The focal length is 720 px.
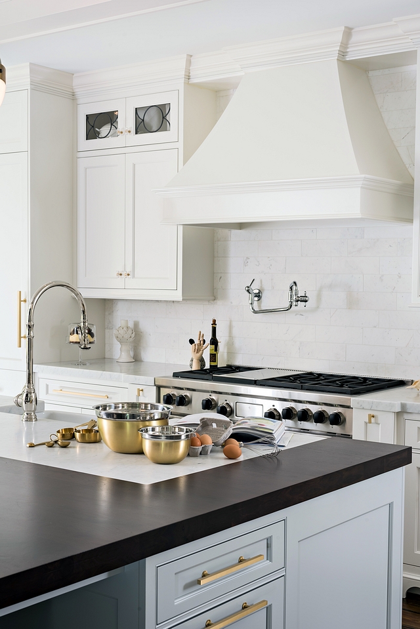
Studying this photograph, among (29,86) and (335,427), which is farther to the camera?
(29,86)

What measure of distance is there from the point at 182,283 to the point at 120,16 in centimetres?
163

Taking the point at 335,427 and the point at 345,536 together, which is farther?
the point at 335,427

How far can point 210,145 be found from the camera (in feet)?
13.9

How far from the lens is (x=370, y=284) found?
13.9 feet

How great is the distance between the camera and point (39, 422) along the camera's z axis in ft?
9.11

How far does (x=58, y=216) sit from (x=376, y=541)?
353 cm

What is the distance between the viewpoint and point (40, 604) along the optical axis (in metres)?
1.78

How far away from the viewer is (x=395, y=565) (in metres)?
2.38

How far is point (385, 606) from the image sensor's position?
2.34m

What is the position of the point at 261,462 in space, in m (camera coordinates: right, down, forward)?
(0.15, 0.44, 2.12)

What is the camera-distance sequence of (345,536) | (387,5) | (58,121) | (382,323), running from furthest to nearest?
(58,121)
(382,323)
(387,5)
(345,536)

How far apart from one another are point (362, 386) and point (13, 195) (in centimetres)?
278

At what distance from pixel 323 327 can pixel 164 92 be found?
185 cm

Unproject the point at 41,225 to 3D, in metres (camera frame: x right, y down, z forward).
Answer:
(-1.17, -0.62, 4.97)

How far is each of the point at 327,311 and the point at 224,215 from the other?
3.02ft

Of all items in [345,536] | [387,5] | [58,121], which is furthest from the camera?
[58,121]

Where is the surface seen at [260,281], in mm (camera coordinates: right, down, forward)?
(334, -216, 4703)

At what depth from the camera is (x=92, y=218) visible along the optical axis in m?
5.08

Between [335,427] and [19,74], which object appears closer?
[335,427]

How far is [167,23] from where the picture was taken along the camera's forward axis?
392cm

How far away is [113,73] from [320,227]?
5.92ft

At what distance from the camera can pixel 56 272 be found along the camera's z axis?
5.08 m
